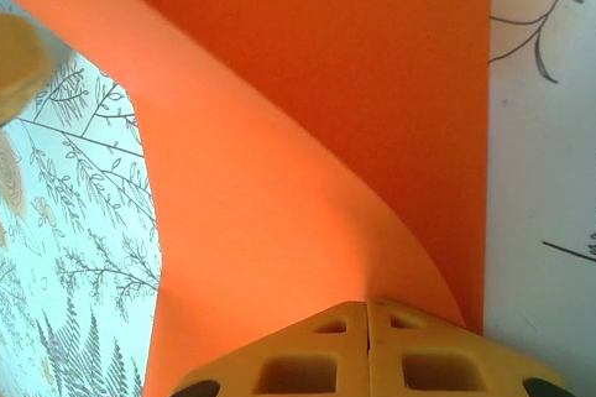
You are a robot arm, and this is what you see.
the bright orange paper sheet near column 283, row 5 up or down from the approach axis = Up
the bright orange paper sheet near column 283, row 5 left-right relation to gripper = Left
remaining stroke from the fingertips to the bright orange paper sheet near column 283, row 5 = 0.011 metres
